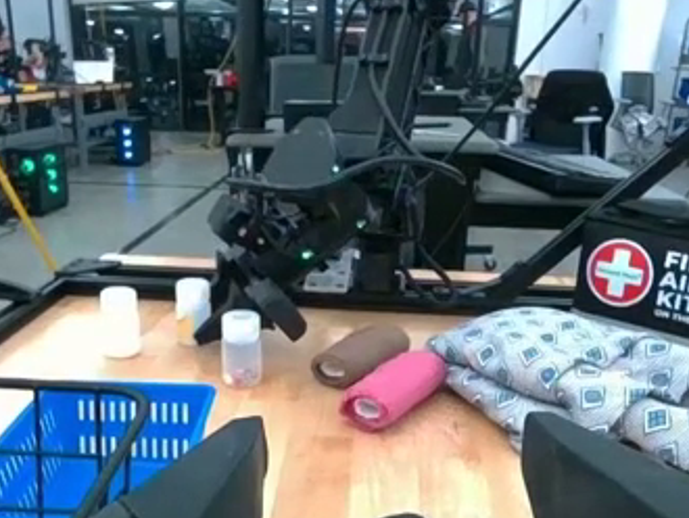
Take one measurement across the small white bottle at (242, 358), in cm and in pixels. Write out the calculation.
Physical span: about 6.1 cm
Endpoints: (242, 312), (242, 385)
Apparent span = 385 - 312 = 73 px
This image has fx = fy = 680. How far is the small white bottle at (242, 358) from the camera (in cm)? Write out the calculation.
Depth = focal length * physical span / apparent span = 680 * 6.1 / 73 = 56.8 cm
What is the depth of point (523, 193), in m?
1.137
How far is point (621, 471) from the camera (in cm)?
8.1
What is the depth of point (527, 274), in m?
0.743
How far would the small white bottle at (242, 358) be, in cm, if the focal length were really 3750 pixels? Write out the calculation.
Depth = focal length * physical span / apparent span = 3750 * 6.1 / 73 = 313.4 cm
